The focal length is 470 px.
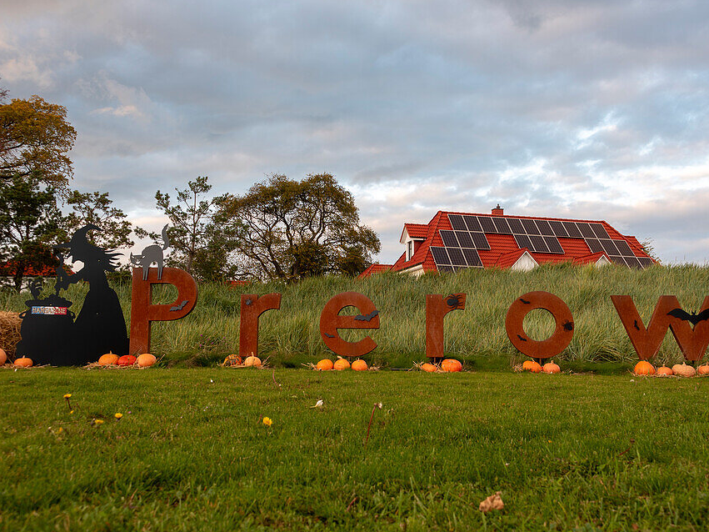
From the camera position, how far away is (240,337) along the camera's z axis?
9.01m

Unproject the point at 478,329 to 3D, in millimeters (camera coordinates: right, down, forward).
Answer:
(2811, 1440, 10506)

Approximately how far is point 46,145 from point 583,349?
95.8 feet

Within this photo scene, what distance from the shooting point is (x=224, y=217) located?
27.7 m

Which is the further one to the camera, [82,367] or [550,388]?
[82,367]

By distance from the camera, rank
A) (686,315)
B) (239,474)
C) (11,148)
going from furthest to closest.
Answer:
(11,148) > (686,315) > (239,474)

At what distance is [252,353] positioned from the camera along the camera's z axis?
28.7 feet

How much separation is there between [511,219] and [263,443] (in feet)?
85.7

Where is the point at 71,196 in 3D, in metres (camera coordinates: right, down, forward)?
(-14.44, -3.56, 25.10)

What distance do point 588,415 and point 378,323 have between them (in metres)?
5.06

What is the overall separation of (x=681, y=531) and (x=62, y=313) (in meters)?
9.47

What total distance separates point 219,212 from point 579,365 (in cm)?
2346

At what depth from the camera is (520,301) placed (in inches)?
342

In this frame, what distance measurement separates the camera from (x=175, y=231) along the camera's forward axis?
87.6ft

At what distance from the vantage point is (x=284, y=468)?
2579mm

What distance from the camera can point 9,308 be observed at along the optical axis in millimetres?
13642

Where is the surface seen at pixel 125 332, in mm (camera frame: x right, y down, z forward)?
(-4285, 1248, 9163)

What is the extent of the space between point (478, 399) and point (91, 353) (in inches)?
282

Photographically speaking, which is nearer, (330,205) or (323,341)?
(323,341)

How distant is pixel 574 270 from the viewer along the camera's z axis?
16.4 meters

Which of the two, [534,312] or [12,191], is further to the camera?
[12,191]

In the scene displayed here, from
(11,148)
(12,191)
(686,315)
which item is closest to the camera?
(686,315)

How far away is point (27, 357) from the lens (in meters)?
8.59
